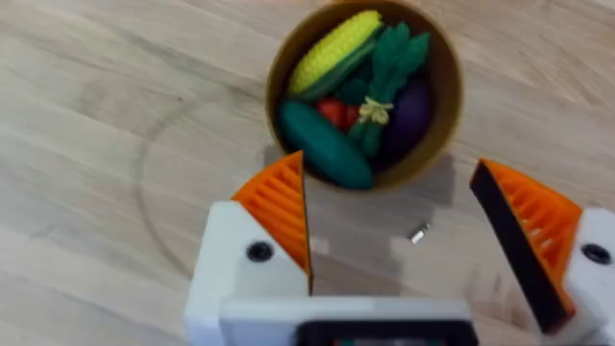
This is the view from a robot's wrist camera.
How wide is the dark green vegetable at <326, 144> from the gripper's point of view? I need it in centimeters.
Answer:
3.6
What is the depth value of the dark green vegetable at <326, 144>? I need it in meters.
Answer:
0.280
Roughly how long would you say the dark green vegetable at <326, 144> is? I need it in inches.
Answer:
3.7
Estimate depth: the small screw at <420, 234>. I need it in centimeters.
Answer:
35.1
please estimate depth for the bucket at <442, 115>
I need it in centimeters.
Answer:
27.4
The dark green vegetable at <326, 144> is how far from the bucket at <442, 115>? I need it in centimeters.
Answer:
9.3
